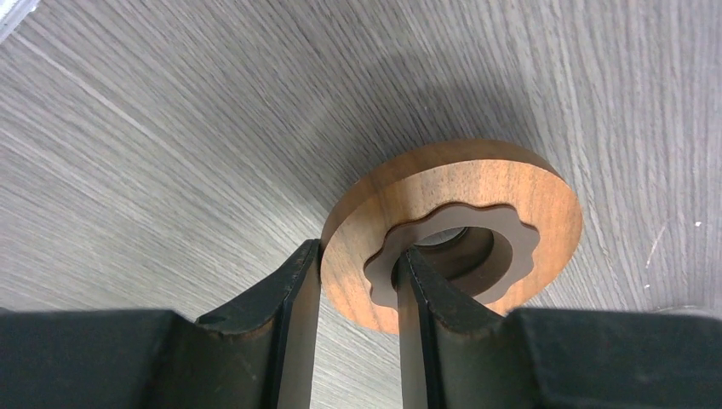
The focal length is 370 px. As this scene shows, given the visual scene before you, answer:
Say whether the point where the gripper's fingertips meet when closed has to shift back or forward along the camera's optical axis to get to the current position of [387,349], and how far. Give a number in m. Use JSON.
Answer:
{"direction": "forward", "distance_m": 0.102}

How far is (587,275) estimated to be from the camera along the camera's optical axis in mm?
218

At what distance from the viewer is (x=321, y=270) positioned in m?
0.133

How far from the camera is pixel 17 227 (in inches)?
5.95

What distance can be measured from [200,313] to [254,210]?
0.281 feet

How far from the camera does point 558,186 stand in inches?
4.74

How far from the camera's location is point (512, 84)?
0.432 feet

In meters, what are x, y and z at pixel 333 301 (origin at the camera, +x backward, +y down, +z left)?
(-0.146, 0.037, 0.011)

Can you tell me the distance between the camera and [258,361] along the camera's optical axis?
61 millimetres

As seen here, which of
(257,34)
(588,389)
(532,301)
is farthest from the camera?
(532,301)

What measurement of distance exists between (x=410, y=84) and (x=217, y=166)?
79 millimetres

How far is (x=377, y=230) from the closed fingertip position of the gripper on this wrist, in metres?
0.029

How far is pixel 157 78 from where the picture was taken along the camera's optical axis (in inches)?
4.63

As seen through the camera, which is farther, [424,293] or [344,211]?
[344,211]

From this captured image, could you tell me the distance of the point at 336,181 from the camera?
15.2 centimetres

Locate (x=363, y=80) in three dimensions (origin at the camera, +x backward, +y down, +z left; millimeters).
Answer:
(-125, -43, -1)

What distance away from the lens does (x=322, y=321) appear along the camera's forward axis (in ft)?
0.724

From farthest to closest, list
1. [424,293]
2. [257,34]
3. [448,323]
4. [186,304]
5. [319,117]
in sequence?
[186,304] > [319,117] > [257,34] > [424,293] > [448,323]

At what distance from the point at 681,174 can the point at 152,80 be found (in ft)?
0.739

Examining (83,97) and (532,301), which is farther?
(532,301)

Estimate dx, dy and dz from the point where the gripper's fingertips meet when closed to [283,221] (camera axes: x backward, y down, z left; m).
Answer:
(-0.015, -0.011, 0.032)

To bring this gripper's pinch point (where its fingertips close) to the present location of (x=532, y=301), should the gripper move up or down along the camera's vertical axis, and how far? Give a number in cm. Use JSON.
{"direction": "down", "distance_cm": 4.1}

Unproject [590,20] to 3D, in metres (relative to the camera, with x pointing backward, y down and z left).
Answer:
(-0.120, -0.061, -0.076)

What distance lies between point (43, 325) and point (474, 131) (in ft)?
0.454

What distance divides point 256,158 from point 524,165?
0.312ft

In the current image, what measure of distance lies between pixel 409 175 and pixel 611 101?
93 mm

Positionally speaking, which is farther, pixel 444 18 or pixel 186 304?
pixel 186 304
